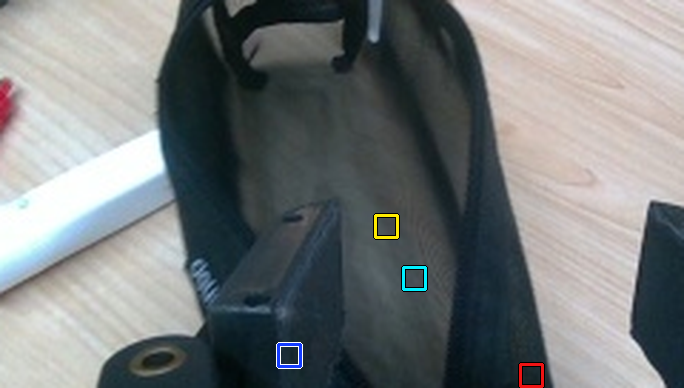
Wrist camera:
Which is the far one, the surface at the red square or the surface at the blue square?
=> the surface at the red square
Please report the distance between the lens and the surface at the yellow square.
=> 23 cm
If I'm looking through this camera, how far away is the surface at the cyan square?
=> 22 cm
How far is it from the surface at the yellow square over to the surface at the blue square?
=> 16 cm
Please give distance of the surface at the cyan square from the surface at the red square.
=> 9 cm
